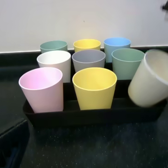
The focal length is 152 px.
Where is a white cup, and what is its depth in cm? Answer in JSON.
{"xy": [155, 78], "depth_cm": 22.5}
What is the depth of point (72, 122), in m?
0.28
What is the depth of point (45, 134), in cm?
27.6
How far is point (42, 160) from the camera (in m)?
0.23
